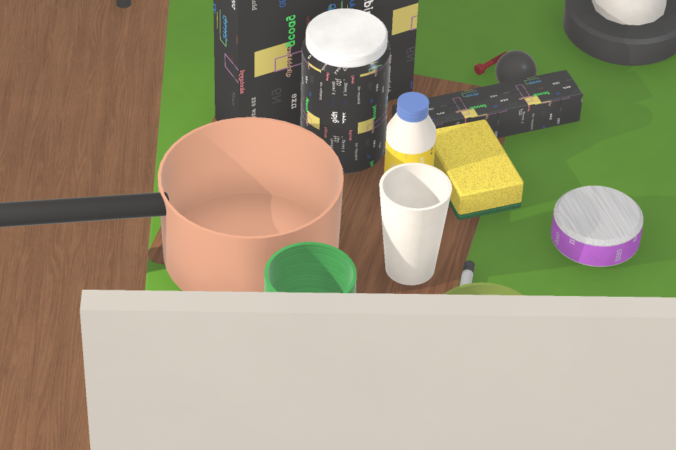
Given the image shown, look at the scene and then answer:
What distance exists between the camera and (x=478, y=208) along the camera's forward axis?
79.89 inches

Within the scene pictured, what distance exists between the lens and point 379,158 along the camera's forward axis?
208.6 centimetres

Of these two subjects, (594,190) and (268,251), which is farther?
(594,190)

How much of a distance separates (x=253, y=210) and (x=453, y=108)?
23.3 cm

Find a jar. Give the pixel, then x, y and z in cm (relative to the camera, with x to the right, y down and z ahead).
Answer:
(346, 85), at (0.8, -13.2, 199.7)

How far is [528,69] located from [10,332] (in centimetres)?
124.0

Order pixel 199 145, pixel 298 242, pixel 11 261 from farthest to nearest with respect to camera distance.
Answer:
pixel 11 261, pixel 199 145, pixel 298 242

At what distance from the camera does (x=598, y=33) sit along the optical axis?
2.207 meters

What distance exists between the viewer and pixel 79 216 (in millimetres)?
1874

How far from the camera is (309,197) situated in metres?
2.024

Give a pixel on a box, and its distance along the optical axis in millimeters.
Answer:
[511,105], 2108 millimeters

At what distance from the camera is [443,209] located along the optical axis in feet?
6.254

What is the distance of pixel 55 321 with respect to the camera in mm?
3161

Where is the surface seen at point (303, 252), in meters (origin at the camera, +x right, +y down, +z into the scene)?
(-0.030, 0.025, 1.862)

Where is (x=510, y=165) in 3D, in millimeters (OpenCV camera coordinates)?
(167, -58, 2043)

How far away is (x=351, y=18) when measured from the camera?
79.62 inches

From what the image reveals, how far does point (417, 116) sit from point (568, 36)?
330 mm

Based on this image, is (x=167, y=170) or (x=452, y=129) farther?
(x=452, y=129)

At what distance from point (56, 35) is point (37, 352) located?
774 mm
